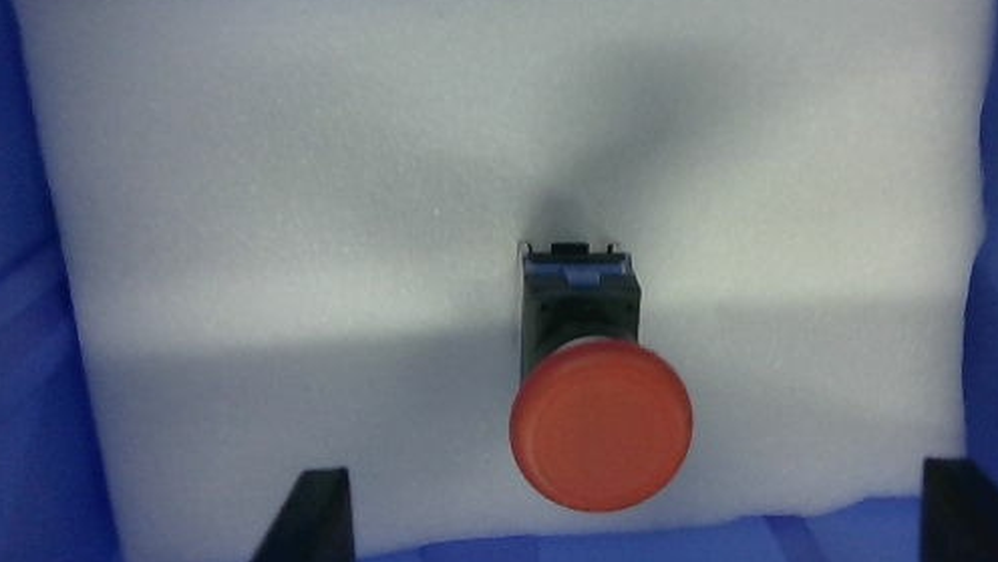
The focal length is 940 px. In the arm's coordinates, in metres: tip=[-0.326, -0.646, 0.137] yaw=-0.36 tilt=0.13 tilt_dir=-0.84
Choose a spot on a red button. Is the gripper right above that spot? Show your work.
Red button: at (600, 430)
Going straight down, the gripper lands at: (602, 406)
Gap right in the picture: about -0.001 m
Gap up in the picture: about -0.006 m
Picture right, in the arm's axes = (cos(yaw), sin(yaw)) = (cos(-0.36), sin(-0.36)) = (0.936, -0.352)
Picture up, in the arm's axes = (-sin(yaw), cos(yaw)) = (0.352, 0.936)
Move = gap right * picture right + gap up * picture up = -0.001 * (0.936, -0.352) + (-0.006) * (0.352, 0.936) = (-0.003, -0.005) m
Goal = tip + move = (-0.326, -0.646) + (-0.003, -0.005) = (-0.329, -0.651) m
Distance to move = sqrt((-0.003)^2 + (-0.005)^2) = 0.006 m
Lined up (within 0.02 m)? 0.006 < 0.02, so yes
